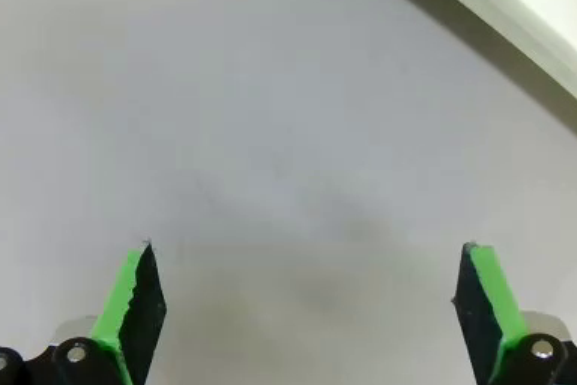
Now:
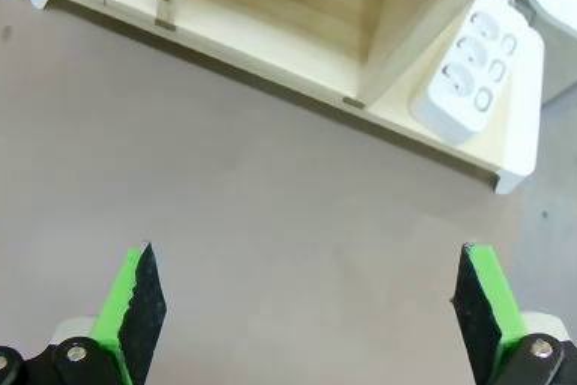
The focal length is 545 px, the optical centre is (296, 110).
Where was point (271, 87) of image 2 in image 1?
[534, 80]
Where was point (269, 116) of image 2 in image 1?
[521, 134]
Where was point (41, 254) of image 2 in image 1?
[38, 304]
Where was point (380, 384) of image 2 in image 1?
out of view
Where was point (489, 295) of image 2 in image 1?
on the gripper
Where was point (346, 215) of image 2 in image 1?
out of view
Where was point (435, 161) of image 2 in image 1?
out of view
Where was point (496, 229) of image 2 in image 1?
out of view
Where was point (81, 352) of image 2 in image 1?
on the gripper
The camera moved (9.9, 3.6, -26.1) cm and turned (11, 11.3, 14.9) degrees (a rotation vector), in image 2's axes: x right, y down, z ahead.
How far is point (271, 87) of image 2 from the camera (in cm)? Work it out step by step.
In image 1: (534, 80)
Lens distortion: too large to triangulate
Depth by eye ≈ 56.1 cm
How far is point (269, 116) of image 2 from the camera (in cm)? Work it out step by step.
In image 1: (521, 134)
Lens distortion: too large to triangulate
Depth by eye ≈ 55.0 cm
